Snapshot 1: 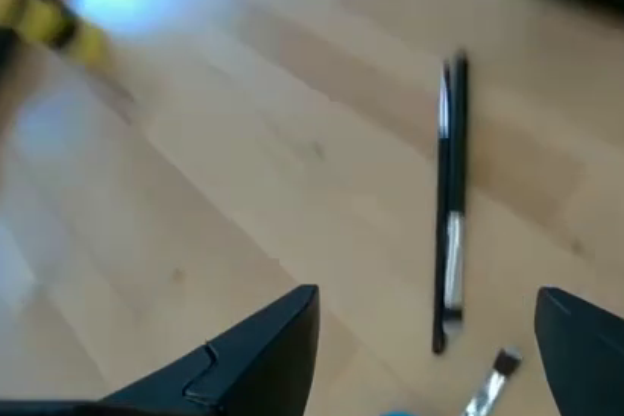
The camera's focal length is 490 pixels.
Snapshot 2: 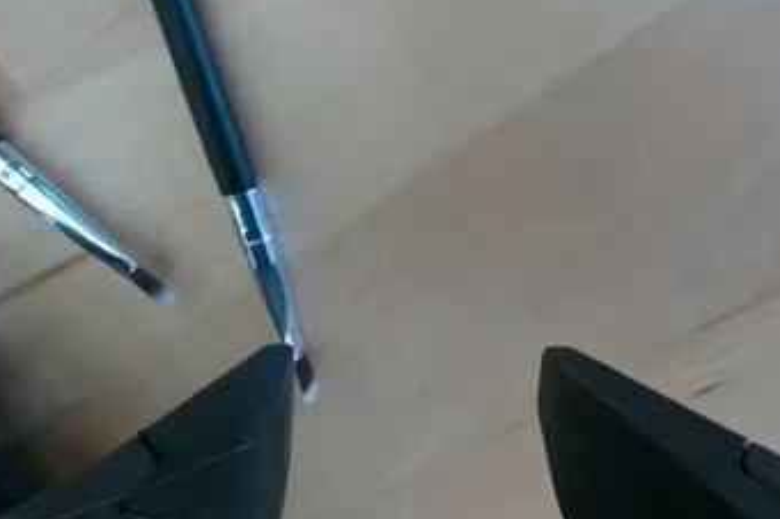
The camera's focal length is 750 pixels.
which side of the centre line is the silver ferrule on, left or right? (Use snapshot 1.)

Right

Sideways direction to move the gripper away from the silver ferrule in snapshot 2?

Right

